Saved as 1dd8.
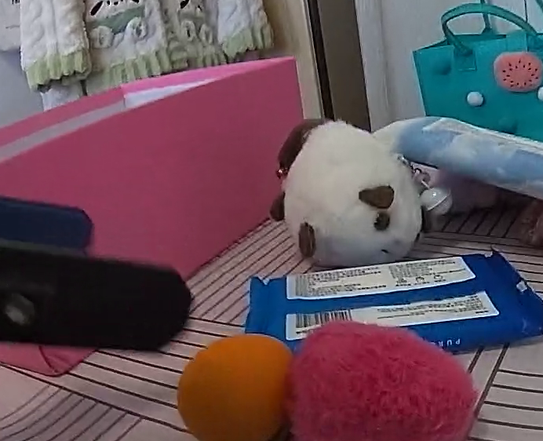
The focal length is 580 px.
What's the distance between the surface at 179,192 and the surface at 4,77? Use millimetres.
roughly 1518 mm

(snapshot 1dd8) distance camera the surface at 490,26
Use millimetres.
Depth: 1049 mm.

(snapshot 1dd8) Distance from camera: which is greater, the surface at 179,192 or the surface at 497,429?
The surface at 179,192 is more distant.

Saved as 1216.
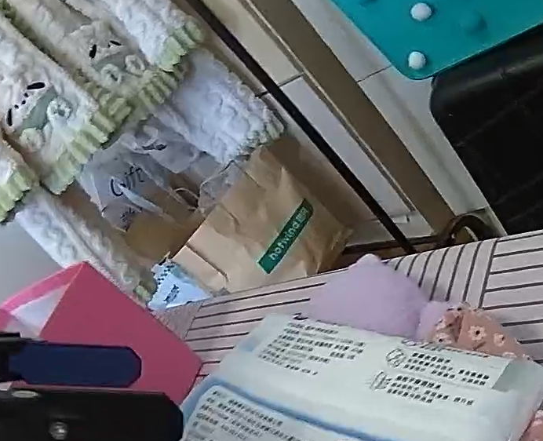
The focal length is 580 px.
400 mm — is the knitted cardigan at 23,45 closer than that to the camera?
No.

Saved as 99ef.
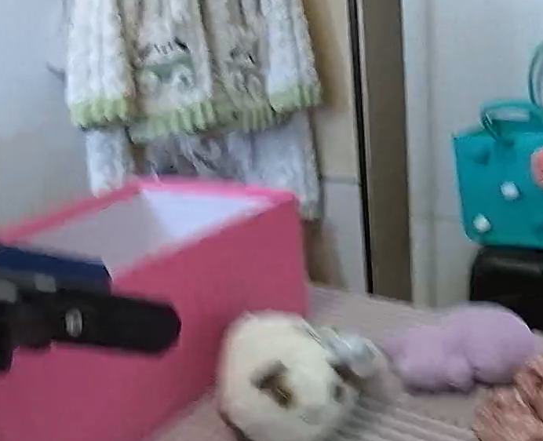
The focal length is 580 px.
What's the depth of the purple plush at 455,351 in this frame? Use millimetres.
About 359 mm from the camera.

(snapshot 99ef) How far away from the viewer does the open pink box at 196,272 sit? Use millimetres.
384 mm.

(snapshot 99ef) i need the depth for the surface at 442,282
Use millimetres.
The depth is 1265 mm.

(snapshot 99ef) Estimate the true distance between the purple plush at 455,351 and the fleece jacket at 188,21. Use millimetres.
Around 1014 mm, point to point.

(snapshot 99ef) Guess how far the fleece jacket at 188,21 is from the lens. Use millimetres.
Depth: 1184 mm.

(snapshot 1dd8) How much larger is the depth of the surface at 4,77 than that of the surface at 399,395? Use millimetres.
About 1429 mm.

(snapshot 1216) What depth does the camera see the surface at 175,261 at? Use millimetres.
1279 mm, roughly.

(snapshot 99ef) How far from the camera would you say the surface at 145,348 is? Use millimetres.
That's 178 mm.

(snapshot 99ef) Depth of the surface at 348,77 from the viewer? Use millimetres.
Looks like 1400 mm.

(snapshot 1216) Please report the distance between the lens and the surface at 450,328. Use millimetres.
The camera is 204 mm from the surface at 450,328.

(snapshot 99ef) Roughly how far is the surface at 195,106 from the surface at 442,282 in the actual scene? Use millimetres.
I get 663 mm.

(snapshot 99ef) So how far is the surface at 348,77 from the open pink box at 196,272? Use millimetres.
Close to 1111 mm.

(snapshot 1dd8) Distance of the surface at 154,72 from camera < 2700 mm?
Yes.

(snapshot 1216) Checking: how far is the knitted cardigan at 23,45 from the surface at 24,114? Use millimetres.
Straight line: 143 mm.

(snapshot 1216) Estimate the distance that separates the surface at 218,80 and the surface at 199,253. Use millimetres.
approx 397 mm

